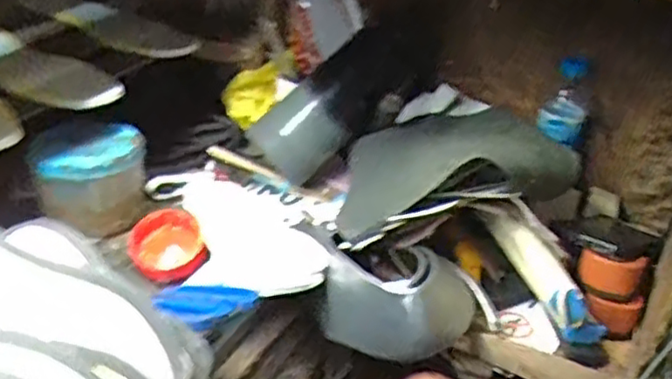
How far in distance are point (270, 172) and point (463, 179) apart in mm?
283

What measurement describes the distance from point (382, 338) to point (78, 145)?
1.120ft

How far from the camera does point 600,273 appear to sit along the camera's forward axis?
646 mm

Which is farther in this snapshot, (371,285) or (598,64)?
(598,64)

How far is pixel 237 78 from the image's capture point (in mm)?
901

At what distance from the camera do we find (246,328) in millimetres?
571

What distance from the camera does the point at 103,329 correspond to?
434mm

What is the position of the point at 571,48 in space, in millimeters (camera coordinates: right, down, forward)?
(233, -140, 692)

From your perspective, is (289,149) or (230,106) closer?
(289,149)

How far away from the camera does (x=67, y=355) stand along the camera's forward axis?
1.344ft

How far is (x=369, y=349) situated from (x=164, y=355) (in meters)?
0.21

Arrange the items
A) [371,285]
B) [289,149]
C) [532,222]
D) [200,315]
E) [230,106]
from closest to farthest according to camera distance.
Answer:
1. [200,315]
2. [371,285]
3. [532,222]
4. [289,149]
5. [230,106]

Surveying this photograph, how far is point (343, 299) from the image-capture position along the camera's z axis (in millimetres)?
593

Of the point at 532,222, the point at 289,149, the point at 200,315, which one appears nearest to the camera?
the point at 200,315

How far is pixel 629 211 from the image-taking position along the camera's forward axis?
0.81 m

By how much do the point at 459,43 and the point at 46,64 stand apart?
463 millimetres

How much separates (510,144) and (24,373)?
1.447 feet

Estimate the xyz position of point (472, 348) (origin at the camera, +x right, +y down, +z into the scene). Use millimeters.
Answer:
(128, 149, 654)

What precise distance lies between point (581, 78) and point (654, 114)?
9.1 cm

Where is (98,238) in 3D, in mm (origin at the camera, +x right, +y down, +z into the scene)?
(-225, 47, 662)

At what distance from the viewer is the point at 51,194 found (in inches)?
25.83

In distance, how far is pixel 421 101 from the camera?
2.753 feet

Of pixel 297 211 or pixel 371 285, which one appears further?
pixel 297 211
